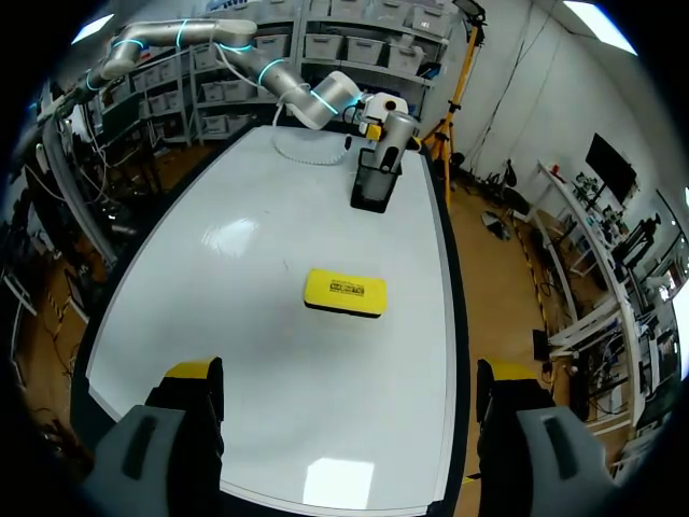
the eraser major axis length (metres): 0.11
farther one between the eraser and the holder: holder
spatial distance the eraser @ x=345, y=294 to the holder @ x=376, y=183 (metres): 0.21
